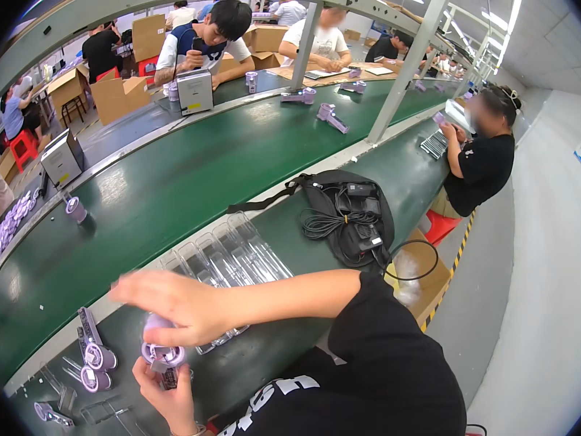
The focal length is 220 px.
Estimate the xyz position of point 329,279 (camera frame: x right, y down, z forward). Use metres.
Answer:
(0.053, 0.083, 0.292)

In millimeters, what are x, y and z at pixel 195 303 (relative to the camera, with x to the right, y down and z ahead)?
(-97, 87, 200)

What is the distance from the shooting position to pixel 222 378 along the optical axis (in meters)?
0.344

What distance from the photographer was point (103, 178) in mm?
514

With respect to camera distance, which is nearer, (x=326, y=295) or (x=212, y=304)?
(x=212, y=304)

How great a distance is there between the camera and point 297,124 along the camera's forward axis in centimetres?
81.1

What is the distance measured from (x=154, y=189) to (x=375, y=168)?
2.258ft

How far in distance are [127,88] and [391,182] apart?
2.354 metres

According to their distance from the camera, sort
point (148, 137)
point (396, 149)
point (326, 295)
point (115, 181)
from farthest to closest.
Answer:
point (396, 149) > point (148, 137) > point (115, 181) > point (326, 295)

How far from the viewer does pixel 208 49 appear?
856 mm

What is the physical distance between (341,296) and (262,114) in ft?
2.417

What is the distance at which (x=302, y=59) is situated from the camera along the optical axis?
787 millimetres

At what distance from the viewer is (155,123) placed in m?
0.682

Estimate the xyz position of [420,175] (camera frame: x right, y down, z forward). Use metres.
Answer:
(0.503, -0.165, 0.750)

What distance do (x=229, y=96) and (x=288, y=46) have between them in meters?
0.658

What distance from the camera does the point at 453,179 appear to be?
888 millimetres

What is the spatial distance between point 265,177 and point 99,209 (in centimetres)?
51.3

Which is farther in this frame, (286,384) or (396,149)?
(396,149)

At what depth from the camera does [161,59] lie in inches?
28.15

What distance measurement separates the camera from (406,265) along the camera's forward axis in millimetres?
1157

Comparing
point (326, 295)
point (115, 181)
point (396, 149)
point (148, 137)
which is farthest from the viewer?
point (396, 149)

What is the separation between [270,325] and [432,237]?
121.8 cm
